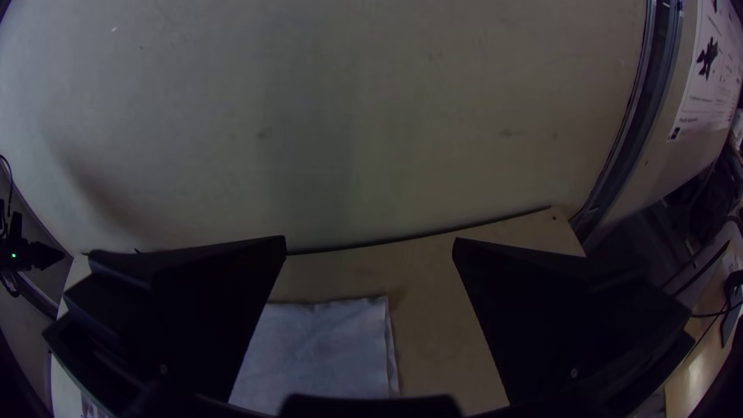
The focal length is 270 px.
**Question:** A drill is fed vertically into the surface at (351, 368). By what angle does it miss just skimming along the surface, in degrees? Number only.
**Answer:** 90

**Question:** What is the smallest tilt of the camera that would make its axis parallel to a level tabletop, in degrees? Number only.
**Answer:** 50

